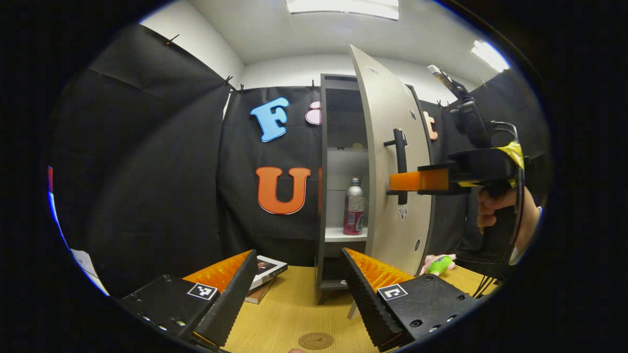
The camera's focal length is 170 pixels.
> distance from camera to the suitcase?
suitcase not visible
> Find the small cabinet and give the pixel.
x=337, y=92
